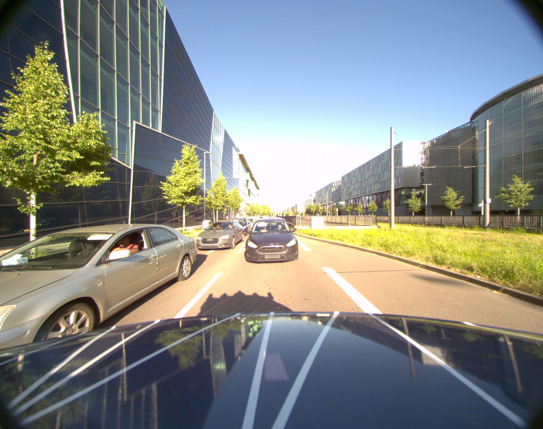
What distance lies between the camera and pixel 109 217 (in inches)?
544

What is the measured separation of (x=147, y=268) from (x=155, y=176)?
62.0ft

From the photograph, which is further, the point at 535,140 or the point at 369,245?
the point at 535,140

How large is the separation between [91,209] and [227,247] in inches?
415

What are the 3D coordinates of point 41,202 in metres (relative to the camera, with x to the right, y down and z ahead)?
(-11.74, -0.71, 9.70)

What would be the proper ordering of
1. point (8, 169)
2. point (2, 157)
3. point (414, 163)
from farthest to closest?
point (414, 163) > point (2, 157) > point (8, 169)

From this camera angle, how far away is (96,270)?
2.62 metres

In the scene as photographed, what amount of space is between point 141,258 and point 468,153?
6896 centimetres

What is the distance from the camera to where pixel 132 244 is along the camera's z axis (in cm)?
366

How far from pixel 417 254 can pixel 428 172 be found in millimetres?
65466

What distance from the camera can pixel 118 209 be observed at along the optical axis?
14501mm

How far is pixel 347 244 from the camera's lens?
9801 millimetres

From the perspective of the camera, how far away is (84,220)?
11.9 m

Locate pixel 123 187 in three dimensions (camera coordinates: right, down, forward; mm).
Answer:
(-11750, -2298, 15021)

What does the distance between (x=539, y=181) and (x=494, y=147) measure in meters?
9.86

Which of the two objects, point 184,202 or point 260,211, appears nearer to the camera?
point 184,202

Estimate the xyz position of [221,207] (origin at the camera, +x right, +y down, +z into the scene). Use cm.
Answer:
(-666, -114, 2483)

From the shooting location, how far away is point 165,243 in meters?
4.40

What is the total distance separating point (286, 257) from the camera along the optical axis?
5.99 meters

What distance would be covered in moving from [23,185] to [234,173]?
53.2 m

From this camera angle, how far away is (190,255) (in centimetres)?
514

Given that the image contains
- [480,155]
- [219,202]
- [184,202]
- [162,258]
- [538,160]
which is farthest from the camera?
[480,155]

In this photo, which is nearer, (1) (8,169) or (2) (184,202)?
(1) (8,169)
